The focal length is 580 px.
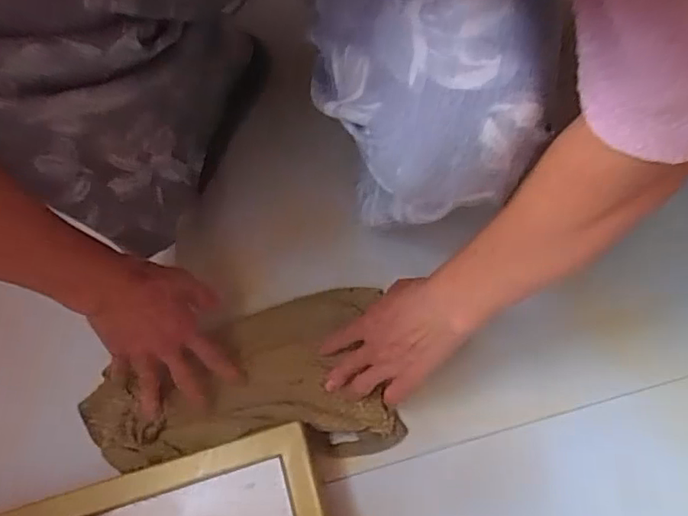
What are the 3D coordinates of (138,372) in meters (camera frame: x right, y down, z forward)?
(-0.191, 0.107, 0.534)

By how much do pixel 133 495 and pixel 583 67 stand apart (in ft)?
1.512

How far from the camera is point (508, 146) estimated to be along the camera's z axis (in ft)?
1.053

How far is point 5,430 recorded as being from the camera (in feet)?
1.892

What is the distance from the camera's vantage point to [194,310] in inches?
20.97

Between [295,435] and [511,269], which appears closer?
[511,269]

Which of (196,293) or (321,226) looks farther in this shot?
(321,226)

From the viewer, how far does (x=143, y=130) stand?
528 mm

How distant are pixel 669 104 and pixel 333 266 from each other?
0.466 metres

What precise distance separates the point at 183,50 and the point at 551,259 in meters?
0.399

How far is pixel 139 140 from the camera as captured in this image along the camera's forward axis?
1.727 ft

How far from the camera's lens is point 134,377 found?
1.776ft

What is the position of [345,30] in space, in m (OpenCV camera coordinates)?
(0.001, -0.146, 0.369)

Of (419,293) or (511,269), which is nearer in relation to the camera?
(511,269)

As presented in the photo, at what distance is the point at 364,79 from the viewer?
0.350 meters

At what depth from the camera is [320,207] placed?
715mm

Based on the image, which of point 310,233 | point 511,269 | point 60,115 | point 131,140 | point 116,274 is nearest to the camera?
point 511,269

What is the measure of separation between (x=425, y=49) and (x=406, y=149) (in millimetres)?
55

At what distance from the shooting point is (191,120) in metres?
0.584

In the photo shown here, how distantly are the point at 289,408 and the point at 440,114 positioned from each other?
1.119 ft

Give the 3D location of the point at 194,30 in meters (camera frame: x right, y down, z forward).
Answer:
(-0.146, -0.222, 0.560)

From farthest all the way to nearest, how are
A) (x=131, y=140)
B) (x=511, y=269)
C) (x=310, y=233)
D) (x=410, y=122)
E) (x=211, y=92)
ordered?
(x=310, y=233) → (x=211, y=92) → (x=131, y=140) → (x=511, y=269) → (x=410, y=122)

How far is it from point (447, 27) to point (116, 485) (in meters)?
0.438
